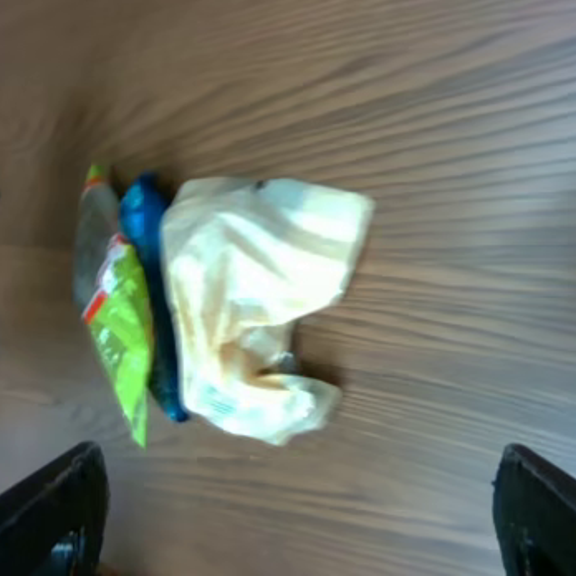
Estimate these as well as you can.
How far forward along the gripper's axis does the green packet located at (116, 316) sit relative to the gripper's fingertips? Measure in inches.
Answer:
The green packet located at (116, 316) is 10.2 inches ahead.
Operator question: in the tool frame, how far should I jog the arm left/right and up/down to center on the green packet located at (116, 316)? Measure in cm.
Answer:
The in-plane displacement from the gripper axis to the green packet located at (116, 316) amounts to 13.0 centimeters to the left and 11.3 centimeters down.
